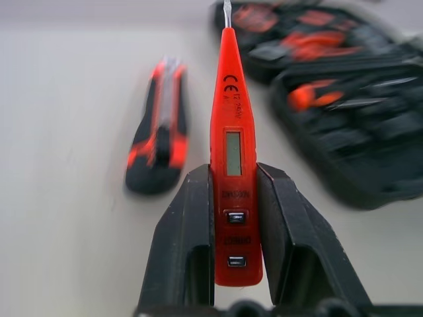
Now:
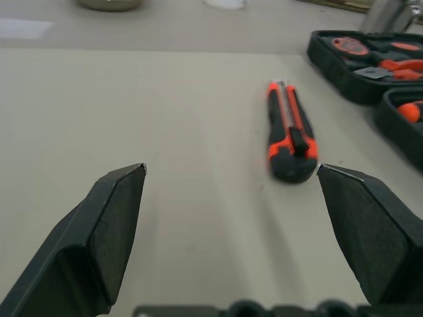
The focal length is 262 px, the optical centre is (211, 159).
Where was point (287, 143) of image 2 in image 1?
[148, 150]
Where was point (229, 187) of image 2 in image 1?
[73, 209]
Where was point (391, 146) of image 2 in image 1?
[280, 137]
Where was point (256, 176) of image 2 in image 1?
[111, 191]
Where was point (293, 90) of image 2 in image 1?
[178, 77]
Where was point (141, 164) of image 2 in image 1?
on the gripper
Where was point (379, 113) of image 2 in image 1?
[269, 100]
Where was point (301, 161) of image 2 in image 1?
[161, 170]
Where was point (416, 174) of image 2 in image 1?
[298, 168]
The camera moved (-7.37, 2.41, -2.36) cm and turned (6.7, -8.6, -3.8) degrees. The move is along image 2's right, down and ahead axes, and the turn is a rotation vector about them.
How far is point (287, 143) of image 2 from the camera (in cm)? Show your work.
Match in image 1: (148, 150)
Lens distortion: small
With the camera's turn undone = (148, 150) rotated by (-6.7, 8.6, 3.8) degrees = (188, 178)
Shift in x = 188 - 287 = -99 px
Pixels from centre = 188 - 211 = -23 px
Depth = (focal length * move right - pixels from centre * move ahead) / shift = (262 * (-7.37) - (-23) * (-2.36)) / (-99) = (-1930.94 - 54.28) / (-99) = -1985.22 / (-99) = 20.1 cm
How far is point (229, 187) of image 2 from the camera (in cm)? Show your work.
Match in image 1: (73, 209)
Lens distortion: small
With the camera's turn undone = (73, 209) rotated by (-6.7, 8.6, 3.8) degrees = (113, 229)
Shift in x = 113 - 229 = -116 px
Pixels from centre = 113 - 211 = -98 px
Depth = (focal length * move right - pixels from centre * move ahead) / shift = (262 * (-7.37) - (-98) * (-2.36)) / (-116) = (-1930.94 - 231.28) / (-116) = -2162.22 / (-116) = 18.6 cm
